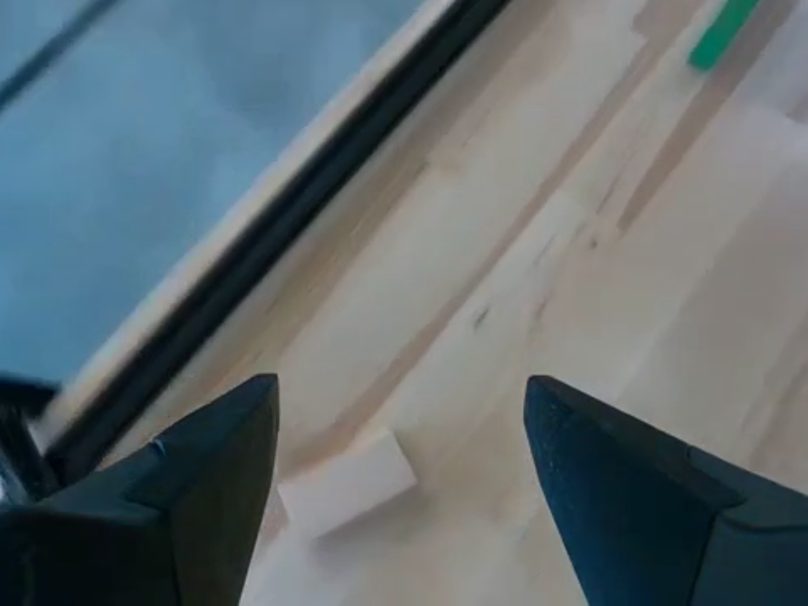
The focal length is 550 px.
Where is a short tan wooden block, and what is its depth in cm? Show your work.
Location: (345, 482)
Edge pixels: (290, 516), (402, 455)
Span in pixels = sqrt((402 - 290)^2 + (516 - 455)^2) = 128 px
Real span: about 6.0 cm
Distance from the camera = focal length * real span / span in pixels = 550 * 6.0 / 128 = 25.8 cm
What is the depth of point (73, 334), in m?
1.26
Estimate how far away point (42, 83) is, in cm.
147.9
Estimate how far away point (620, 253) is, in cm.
28.9
